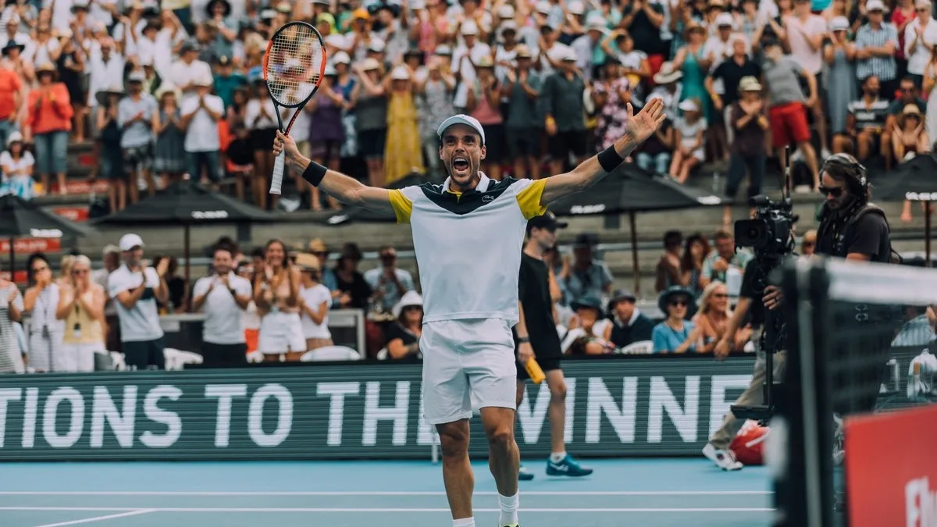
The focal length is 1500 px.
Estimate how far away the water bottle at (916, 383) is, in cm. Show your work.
Endpoints: (917, 361), (914, 400)
Actual size: about 14.4 cm
Size in the image = sqrt((917 - 914)^2 + (400 - 361)^2) = 39 px
Distance = focal length * actual size / size in the image = 1500 * 14.4 / 39 = 553.8 cm
